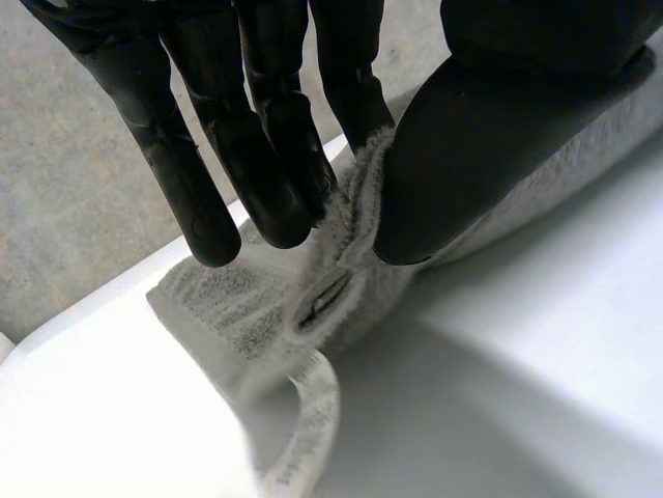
**Question:** Need depth of the point at (132,263) from the camera. Use centimetres. Answer in JSON.
**Answer:** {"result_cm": 64.8}

**Question:** If I'm looking through this camera, how far away is the point at (80,126)? Use centimetres. Answer in JSON.
**Answer:** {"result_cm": 58.4}

**Question:** Estimate depth: the point at (26,473). Use centimetres. Answer in JSON.
**Answer:** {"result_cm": 23.1}

**Question:** Camera-wise, the point at (398,79) or the point at (77,434), which is closer? Answer in JSON.
**Answer:** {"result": "point at (77,434)"}

**Question:** what is distance of the point at (134,166) to the camera
Use centimetres. Answer in JSON.
**Answer:** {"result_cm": 62.2}

**Question:** What distance separates the point at (15,378) from the camera? Use centimetres. Answer in JSON.
**Answer:** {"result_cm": 42.6}

